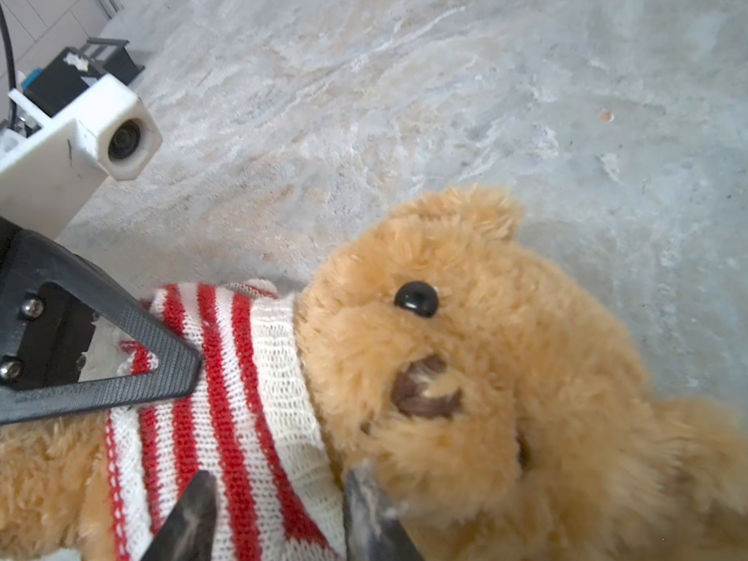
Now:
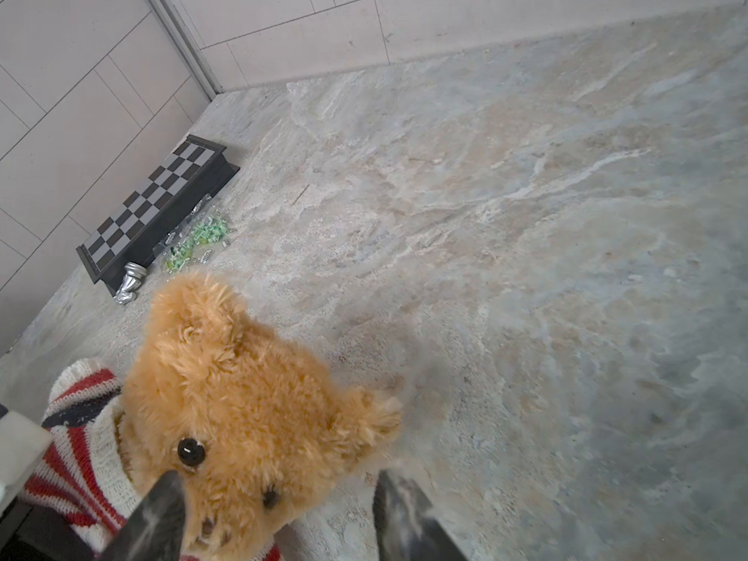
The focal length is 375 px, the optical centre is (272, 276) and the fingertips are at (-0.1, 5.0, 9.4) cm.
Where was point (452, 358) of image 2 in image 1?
[330, 163]
